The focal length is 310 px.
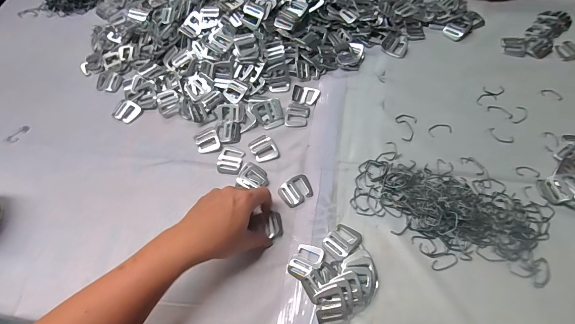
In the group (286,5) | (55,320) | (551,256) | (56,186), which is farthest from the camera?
(286,5)

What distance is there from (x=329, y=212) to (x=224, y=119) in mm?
223

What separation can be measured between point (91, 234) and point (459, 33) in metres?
0.675

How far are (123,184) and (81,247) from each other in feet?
0.320

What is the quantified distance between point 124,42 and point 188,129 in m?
0.234

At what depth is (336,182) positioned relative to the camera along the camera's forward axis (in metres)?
0.436

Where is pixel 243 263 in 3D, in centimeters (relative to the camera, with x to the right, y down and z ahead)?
(-5.7, 13.0, 39.5)

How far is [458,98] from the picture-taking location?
19.26 inches

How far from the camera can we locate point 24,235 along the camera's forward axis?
1.430ft

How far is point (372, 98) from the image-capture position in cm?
50.3

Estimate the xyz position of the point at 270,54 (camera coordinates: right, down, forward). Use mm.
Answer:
(-29, -181, 520)

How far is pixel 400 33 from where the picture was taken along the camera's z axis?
55.9 cm

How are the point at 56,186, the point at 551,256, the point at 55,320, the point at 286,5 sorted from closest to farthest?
the point at 55,320 < the point at 551,256 < the point at 56,186 < the point at 286,5

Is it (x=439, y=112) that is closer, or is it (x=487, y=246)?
(x=487, y=246)

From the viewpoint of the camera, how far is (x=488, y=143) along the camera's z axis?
44.9 cm

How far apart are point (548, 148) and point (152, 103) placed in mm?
609

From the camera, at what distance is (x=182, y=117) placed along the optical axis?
50.2 cm

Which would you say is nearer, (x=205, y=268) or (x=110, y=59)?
(x=205, y=268)

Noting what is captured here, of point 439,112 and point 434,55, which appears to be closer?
point 439,112

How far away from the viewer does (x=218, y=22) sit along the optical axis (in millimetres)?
537

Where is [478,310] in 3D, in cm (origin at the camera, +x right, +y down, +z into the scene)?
(22.4, 17.4, 36.0)

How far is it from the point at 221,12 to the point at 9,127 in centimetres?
40.3

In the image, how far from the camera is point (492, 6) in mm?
583
